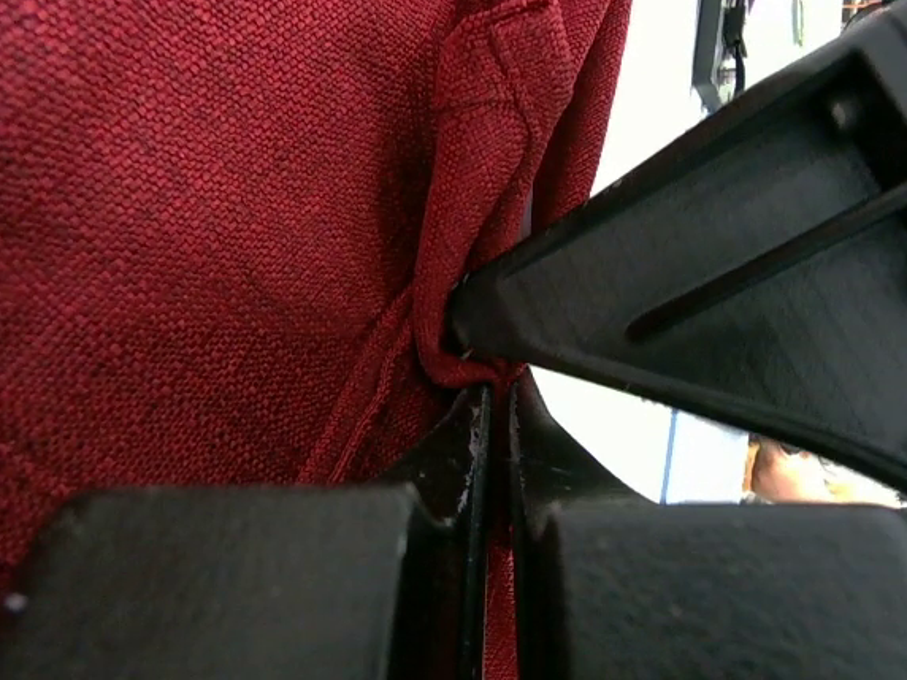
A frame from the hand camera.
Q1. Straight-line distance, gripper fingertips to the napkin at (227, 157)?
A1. 0.084 metres.

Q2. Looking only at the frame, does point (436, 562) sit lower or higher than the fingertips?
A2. Lower.

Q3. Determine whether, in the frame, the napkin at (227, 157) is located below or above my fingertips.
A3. Above.

